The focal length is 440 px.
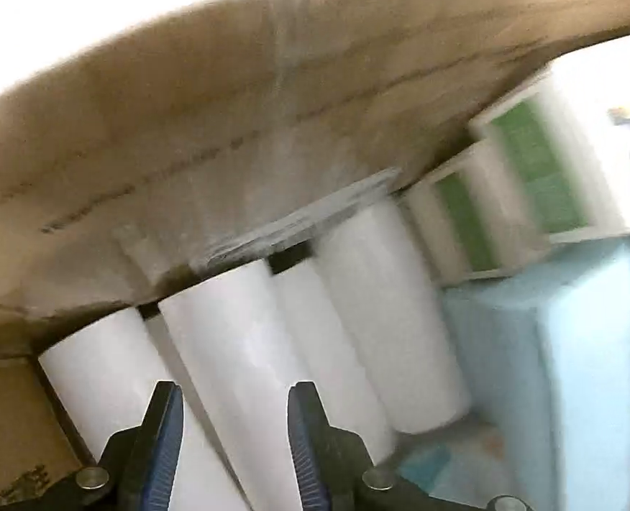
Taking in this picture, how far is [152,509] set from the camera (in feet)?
0.241

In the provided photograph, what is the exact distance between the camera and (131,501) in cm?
6.9

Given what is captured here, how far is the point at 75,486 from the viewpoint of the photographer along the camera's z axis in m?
0.068

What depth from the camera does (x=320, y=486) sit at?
0.264ft
